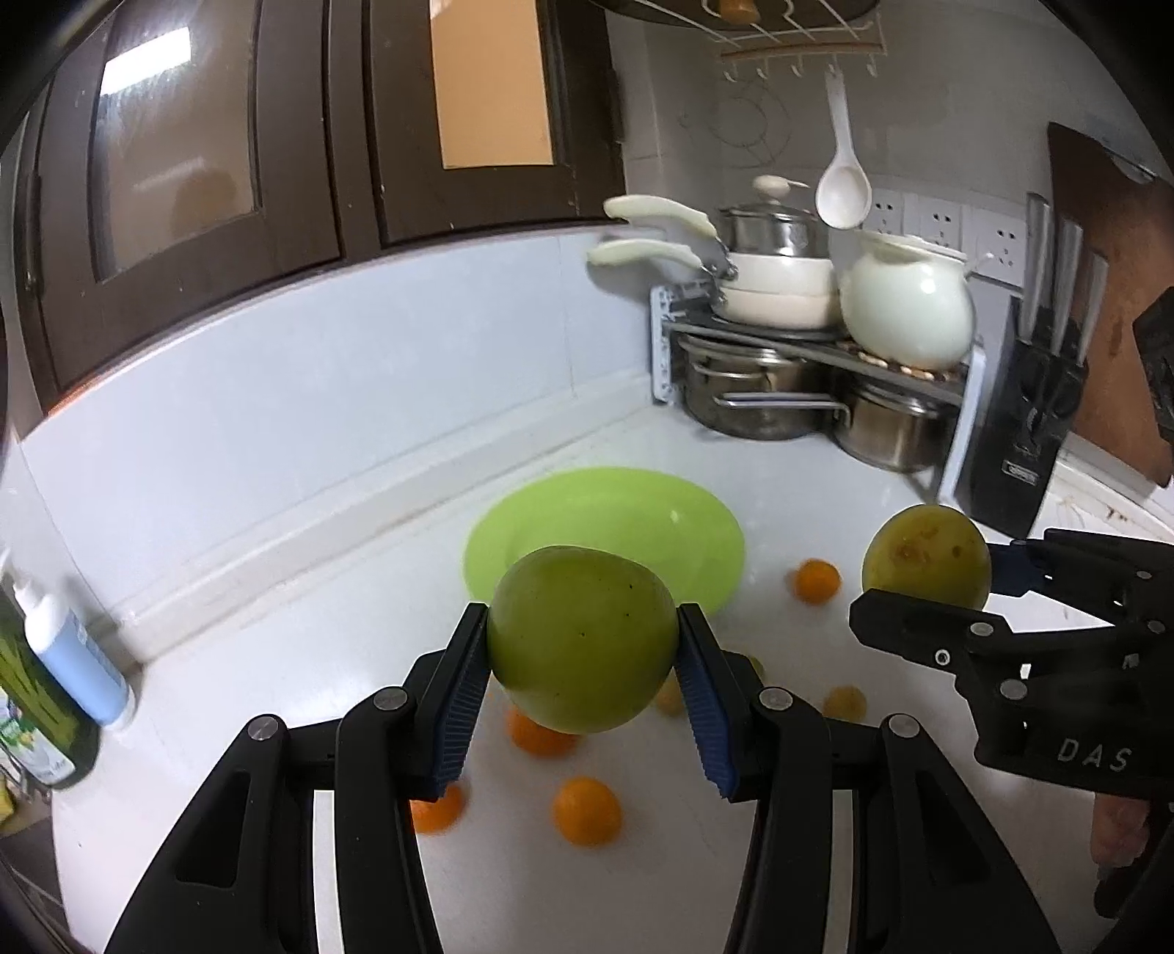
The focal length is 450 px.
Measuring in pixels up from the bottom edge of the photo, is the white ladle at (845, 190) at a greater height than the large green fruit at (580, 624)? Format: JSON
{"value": "yes"}
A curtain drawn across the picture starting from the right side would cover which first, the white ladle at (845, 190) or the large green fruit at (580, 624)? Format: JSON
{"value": "the white ladle"}
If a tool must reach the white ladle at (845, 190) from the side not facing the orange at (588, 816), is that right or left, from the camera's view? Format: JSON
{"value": "right"}
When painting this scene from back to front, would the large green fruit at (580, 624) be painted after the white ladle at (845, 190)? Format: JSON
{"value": "yes"}
